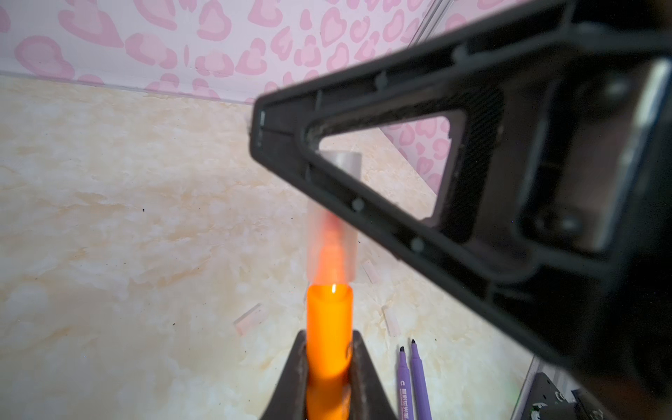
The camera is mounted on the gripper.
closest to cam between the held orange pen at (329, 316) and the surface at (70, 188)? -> the held orange pen at (329, 316)
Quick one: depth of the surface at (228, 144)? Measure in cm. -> roughly 43.7 cm
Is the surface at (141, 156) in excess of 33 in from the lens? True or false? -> false
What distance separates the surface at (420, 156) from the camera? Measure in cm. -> roughly 77.2 cm
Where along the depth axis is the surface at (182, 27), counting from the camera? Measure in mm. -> roughly 419 mm
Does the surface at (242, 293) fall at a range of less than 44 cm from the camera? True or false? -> true
